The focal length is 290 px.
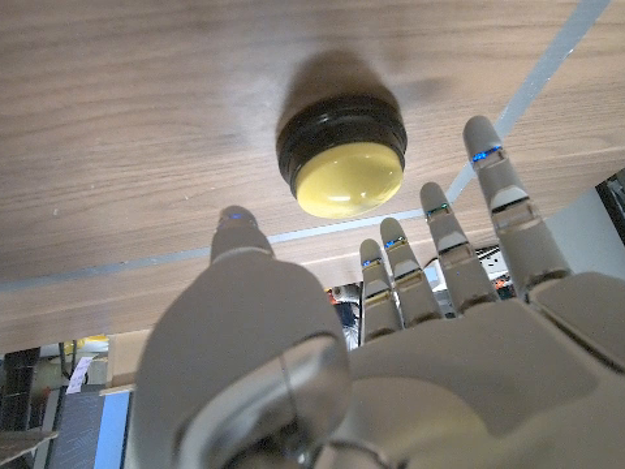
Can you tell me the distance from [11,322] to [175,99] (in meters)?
0.444

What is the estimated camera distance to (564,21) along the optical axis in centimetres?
13.7

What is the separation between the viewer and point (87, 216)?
9.21 inches

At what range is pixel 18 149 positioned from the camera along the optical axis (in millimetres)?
171

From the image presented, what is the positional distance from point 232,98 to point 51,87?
2.88 inches

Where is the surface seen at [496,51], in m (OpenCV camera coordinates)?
(0.100, -0.091, 0.149)

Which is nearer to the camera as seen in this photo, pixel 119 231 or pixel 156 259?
pixel 119 231

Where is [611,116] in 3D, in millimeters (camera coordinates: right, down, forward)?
(242, -88, 208)

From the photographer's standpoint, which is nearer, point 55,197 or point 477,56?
point 477,56

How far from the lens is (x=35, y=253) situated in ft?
0.884

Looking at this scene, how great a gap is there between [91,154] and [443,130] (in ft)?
0.715

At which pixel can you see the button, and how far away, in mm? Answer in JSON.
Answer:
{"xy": [337, 155], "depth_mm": 162}

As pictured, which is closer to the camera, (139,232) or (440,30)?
(440,30)

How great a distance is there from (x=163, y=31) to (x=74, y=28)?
3.0 centimetres

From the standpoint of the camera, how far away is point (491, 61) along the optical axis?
153 mm

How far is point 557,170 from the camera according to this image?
27.5cm

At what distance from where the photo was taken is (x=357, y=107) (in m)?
0.162

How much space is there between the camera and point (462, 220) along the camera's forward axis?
35.7 cm
